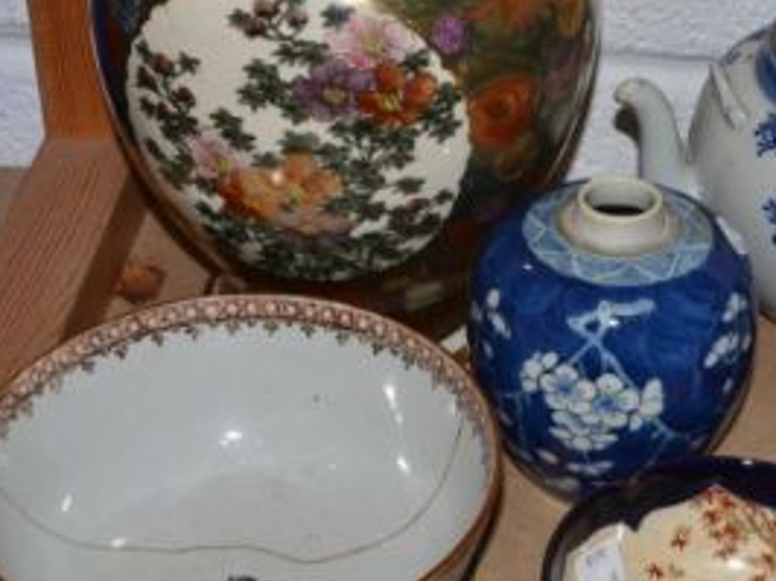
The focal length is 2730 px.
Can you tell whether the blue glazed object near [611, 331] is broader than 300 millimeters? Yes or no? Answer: no
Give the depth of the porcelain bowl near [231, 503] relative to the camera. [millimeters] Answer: approximately 1235 millimeters
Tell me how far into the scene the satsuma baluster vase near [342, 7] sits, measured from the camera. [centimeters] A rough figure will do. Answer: approximately 115 centimeters
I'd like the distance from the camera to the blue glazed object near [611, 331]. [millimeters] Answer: approximately 1149 millimeters
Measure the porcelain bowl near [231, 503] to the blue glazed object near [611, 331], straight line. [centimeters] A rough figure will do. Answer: approximately 21 centimeters
